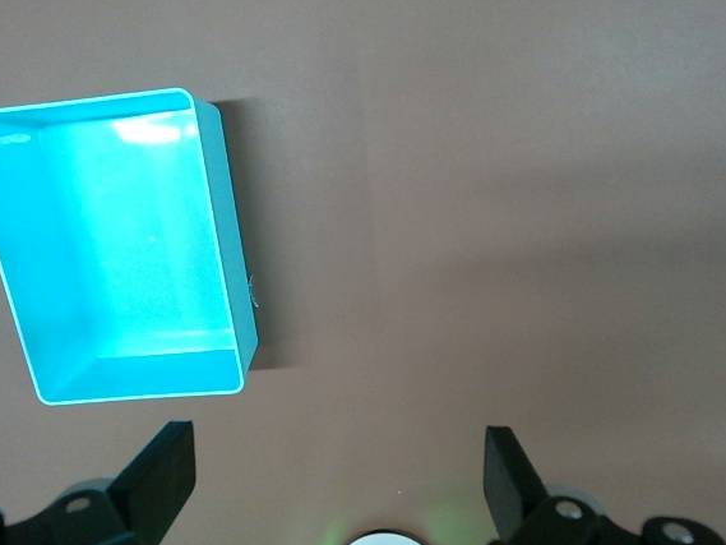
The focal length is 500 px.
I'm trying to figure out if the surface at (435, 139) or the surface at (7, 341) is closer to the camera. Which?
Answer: the surface at (435, 139)
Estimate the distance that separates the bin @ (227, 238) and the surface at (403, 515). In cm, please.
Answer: ~45.9 cm
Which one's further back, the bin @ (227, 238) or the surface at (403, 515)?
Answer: the surface at (403, 515)
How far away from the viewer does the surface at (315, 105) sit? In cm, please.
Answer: ~55.9 cm
